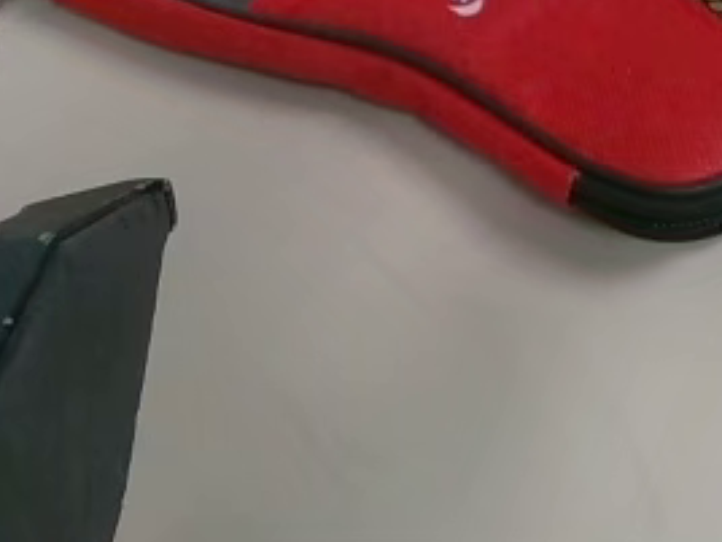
the point at (542, 106) distance from viewpoint: 23.4cm
the point at (691, 133) z distance from camera: 22.6cm
the point at (691, 28) depth (from camera): 24.2cm
